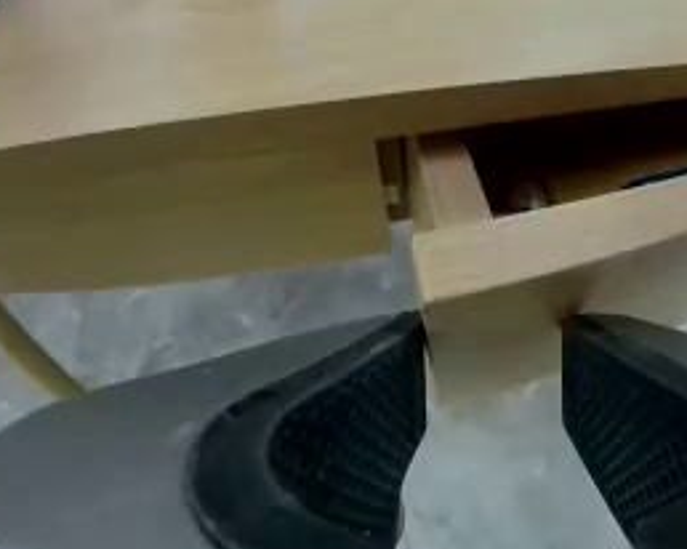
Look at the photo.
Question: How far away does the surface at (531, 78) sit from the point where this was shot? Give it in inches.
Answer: Estimated at 3.4 in.

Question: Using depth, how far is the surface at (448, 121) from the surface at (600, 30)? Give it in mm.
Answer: Around 63 mm, point to point.

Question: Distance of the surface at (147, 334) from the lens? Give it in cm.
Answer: 59.5 cm from the camera.

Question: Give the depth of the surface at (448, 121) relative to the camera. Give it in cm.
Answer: The camera is 9.7 cm from the surface at (448, 121).

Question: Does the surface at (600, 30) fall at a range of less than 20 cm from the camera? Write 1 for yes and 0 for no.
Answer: 1

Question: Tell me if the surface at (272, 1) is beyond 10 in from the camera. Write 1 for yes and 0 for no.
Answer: 0

